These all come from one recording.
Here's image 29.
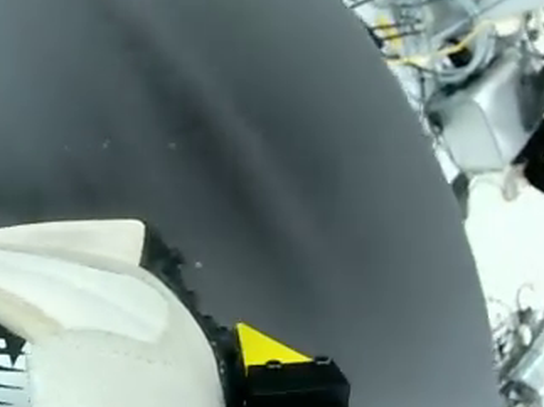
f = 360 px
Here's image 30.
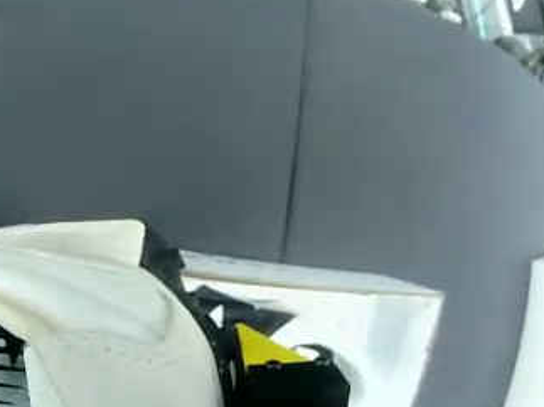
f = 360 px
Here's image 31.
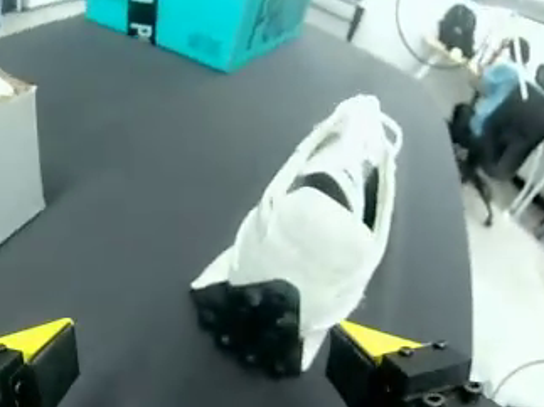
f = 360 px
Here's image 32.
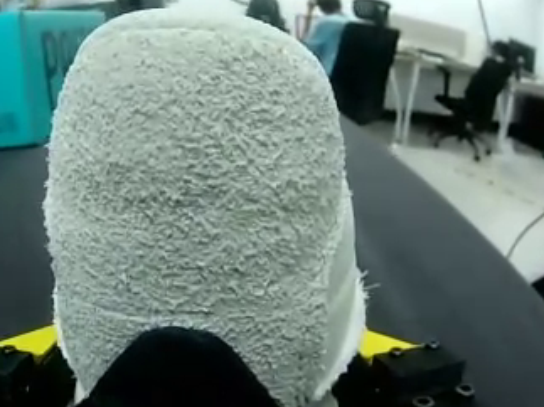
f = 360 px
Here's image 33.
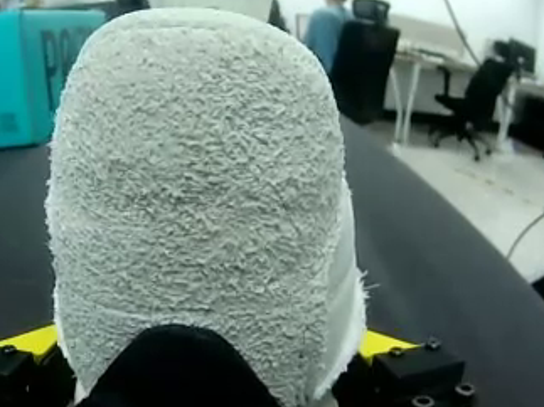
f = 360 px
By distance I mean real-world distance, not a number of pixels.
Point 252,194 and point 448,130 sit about 3426 millimetres from each other.
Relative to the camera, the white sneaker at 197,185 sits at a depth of 65 millimetres.
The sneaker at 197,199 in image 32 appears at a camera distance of 59 millimetres.
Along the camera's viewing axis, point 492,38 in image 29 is 807 millimetres out.
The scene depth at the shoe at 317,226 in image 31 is 151 millimetres.
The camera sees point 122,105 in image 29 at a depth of 197 millimetres.
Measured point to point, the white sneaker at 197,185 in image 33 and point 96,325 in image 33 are 37 millimetres apart.
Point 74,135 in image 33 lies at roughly 62 millimetres from the camera.
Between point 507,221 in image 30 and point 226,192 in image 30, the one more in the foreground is point 226,192 in image 30.
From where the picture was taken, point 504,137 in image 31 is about 1831 millimetres away.
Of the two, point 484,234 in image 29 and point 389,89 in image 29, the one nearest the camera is point 389,89 in image 29.
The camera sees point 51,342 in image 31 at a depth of 77 millimetres.
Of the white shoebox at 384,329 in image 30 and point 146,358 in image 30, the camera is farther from the white shoebox at 384,329 in image 30.
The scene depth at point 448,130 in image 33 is 2984 millimetres.
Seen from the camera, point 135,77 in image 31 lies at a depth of 392 millimetres.
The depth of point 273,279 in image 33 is 70 millimetres.
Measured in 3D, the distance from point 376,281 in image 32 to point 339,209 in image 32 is 134 millimetres.
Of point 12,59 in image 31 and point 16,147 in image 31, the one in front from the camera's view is point 16,147 in image 31.
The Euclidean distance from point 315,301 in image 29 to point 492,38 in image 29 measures 999 millimetres.
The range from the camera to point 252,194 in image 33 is 67 millimetres.
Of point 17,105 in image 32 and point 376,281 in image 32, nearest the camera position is point 376,281 in image 32.
